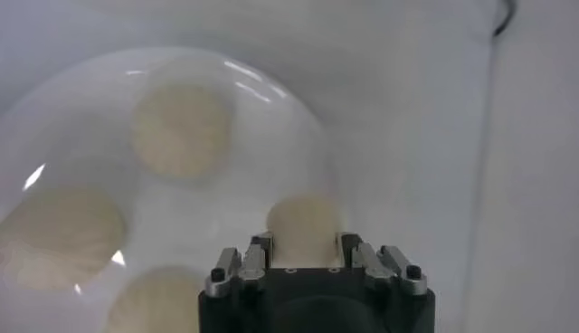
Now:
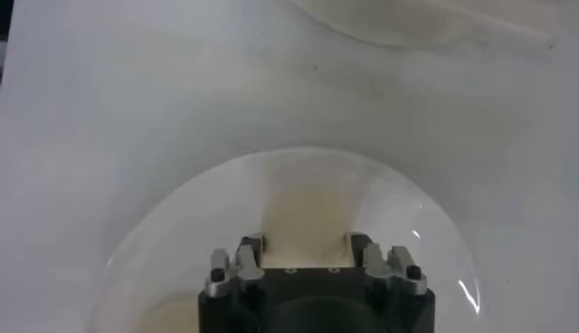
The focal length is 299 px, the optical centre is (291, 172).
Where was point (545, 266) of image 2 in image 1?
[402, 164]
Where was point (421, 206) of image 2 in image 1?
[286, 105]
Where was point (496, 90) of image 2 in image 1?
[351, 15]
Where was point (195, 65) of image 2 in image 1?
out of view
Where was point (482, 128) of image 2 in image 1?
[341, 47]
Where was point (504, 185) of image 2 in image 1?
[363, 95]
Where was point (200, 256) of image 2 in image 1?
[85, 149]
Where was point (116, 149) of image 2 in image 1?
out of view
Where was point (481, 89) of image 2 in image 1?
[338, 13]
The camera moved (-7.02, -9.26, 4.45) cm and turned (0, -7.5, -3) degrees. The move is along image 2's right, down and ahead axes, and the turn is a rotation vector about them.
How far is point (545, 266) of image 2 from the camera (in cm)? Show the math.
In image 1: (402, 164)
Lens distortion: small
Without the rotation = (402, 164) rotated by (0, 7.5, 3) degrees = (449, 171)
Parallax in x = 449 - 545 = -96 px
Pixels from centre = 449 - 291 = 158 px
Depth = (focal length · move right - pixels from centre · move ahead) / parallax = (299 · (-7.02) - 158 · 4.45) / (-96) = (-2098.98 - 703.1) / (-96) = -2802.08 / (-96) = 29.2 cm
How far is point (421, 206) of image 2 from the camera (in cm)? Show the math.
In image 1: (286, 105)
Lens distortion: small
Without the rotation = (286, 105) rotated by (0, 7.5, 3) degrees = (329, 105)
Parallax in y = 105 - 206 = -101 px
Pixels from centre = 105 - 172 = -67 px
Depth = (focal length · move down - pixels from centre · move ahead) / parallax = (299 · (-9.26) - (-67) · 4.45) / (-101) = (-2768.74 - (-298.15)) / (-101) = -2470.59 / (-101) = 24.5 cm
